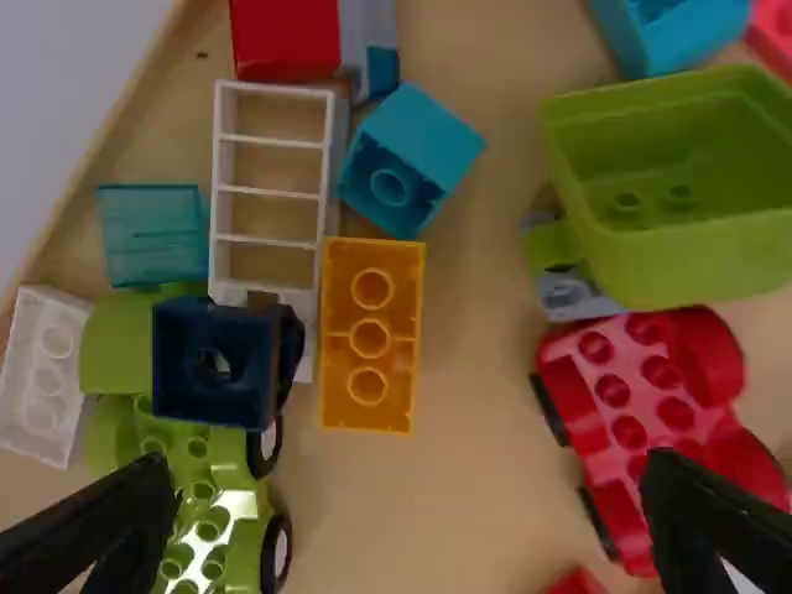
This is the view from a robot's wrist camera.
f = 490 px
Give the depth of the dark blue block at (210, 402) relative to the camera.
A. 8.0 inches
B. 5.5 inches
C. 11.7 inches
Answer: B. 5.5 inches
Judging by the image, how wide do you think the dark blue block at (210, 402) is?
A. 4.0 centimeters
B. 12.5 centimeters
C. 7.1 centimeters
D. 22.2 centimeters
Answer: A. 4.0 centimeters
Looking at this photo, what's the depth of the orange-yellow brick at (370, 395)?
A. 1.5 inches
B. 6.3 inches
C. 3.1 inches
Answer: B. 6.3 inches
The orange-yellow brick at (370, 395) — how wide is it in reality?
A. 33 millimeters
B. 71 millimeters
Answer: A. 33 millimeters
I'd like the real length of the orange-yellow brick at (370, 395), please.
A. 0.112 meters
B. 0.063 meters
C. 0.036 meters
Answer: B. 0.063 meters
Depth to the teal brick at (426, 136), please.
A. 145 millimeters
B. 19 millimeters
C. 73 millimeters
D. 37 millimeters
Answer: A. 145 millimeters
